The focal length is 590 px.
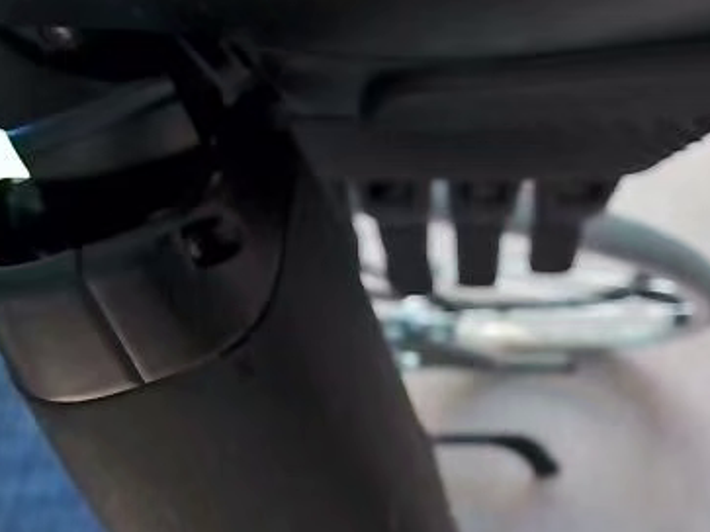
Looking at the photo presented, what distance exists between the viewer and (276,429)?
76 mm

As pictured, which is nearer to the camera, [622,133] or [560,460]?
[622,133]

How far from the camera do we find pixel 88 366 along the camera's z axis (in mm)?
74

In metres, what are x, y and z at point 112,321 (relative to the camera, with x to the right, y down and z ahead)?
(-0.028, 0.007, 0.072)

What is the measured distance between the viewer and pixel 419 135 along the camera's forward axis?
7.6 centimetres

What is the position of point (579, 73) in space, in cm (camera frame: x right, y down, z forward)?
(2.4, -2.1, 6.5)

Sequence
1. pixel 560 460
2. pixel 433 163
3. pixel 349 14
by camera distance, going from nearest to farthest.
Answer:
pixel 349 14, pixel 433 163, pixel 560 460

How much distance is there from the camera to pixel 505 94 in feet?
0.222

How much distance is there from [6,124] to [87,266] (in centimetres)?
1.7

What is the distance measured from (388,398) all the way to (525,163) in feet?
0.127

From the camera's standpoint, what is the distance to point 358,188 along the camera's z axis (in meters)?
0.091

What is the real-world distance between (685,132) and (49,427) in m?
0.090

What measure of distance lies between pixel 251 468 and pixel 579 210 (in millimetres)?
69

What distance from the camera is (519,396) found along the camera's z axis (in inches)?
31.77

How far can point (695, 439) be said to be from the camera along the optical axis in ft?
2.062

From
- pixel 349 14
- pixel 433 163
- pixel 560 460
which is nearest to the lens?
pixel 349 14

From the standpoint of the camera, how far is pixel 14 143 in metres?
0.071

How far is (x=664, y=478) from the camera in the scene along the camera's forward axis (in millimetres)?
637

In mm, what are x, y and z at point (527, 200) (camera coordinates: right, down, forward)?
(28, -11, 97)

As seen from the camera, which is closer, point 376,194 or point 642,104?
point 642,104

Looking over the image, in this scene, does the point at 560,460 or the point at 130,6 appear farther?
the point at 560,460

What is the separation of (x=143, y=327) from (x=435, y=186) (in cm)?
4.6

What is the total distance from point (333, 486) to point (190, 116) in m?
0.050
